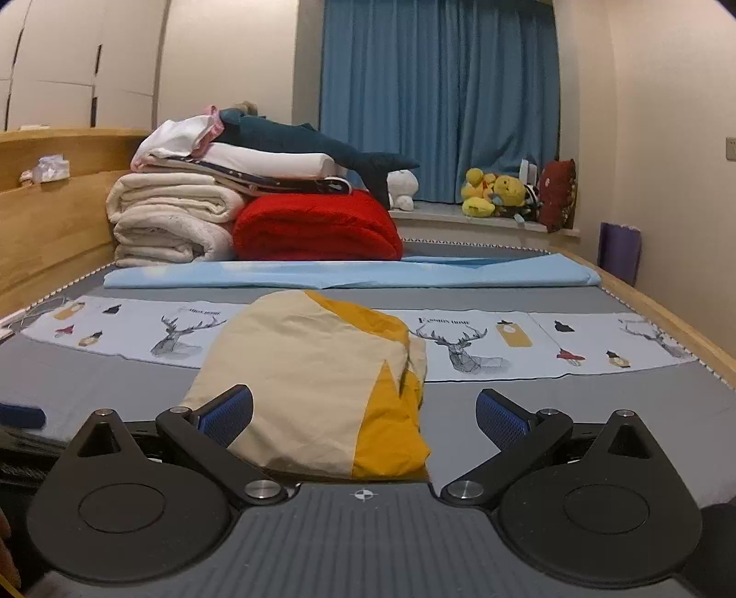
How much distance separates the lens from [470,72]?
1.836 meters

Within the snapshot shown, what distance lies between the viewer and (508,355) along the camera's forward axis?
66.2 centimetres

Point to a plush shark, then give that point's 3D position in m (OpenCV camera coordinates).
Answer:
(312,143), at (-0.214, -0.646, 1.230)

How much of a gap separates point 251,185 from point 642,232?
5.656 ft

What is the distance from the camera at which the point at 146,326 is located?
0.737 meters

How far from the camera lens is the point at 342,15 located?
1.729m

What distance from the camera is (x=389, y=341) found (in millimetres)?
569

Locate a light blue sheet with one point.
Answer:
(350, 275)

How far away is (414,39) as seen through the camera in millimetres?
1785

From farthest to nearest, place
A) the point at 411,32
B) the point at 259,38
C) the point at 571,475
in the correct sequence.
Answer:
the point at 411,32 → the point at 259,38 → the point at 571,475

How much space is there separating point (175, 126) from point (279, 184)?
59.2 cm

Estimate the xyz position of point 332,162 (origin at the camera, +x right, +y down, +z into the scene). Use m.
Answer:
(-0.130, -0.553, 1.213)

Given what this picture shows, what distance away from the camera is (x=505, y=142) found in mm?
2027

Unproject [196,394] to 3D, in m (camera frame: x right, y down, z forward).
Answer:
(-0.223, 0.112, 0.401)

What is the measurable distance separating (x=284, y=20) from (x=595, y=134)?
170.6 cm

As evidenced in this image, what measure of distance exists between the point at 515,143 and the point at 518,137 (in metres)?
0.051

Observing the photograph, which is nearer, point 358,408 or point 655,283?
point 358,408

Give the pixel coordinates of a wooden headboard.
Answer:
[51,221]

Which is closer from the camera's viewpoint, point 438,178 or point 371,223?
point 371,223

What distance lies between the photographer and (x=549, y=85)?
179.0 centimetres

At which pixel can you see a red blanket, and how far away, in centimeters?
(316, 227), 111.5 centimeters
